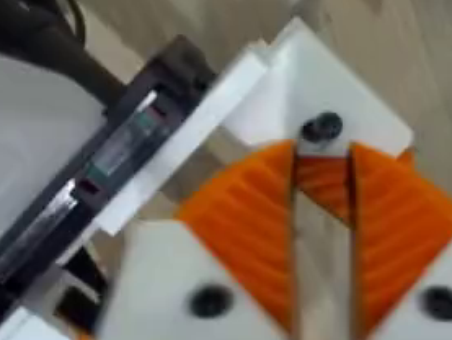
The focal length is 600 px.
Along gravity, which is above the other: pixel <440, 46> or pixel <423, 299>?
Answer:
Pixel <423, 299>.
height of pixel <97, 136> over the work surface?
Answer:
19.1 centimeters.
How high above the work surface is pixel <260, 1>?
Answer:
0.0 centimeters.
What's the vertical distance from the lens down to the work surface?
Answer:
34.8 centimeters.
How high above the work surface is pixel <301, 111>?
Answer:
17.0 centimeters.
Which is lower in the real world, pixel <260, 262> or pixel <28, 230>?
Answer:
Pixel <28, 230>.
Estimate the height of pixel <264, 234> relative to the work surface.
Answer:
24.2 centimeters.
